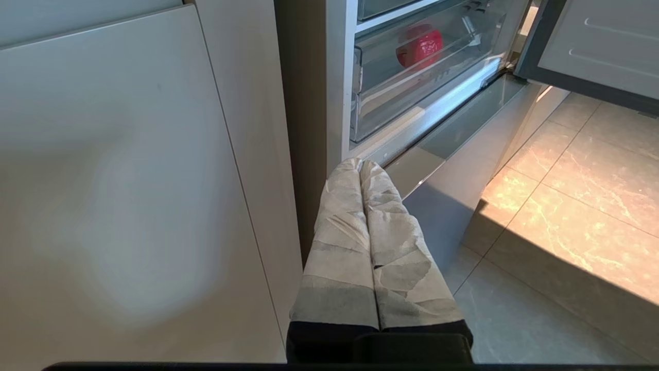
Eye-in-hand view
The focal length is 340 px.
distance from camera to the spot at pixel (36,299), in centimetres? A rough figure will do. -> 23
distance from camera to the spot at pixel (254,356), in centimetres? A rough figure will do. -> 53
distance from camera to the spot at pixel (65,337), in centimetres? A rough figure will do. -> 26
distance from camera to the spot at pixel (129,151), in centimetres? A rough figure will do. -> 23
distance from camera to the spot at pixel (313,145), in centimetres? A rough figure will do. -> 39
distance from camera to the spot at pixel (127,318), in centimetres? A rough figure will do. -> 30
